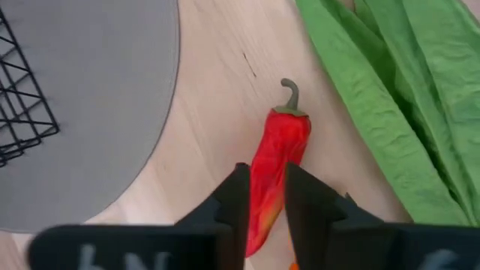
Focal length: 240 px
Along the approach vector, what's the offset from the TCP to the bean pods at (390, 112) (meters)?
0.035 meters
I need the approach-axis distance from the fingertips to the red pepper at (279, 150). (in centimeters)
4.6 centimeters
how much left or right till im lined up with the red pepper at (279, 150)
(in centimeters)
1.5 centimeters right
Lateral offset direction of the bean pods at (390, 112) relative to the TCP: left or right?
right
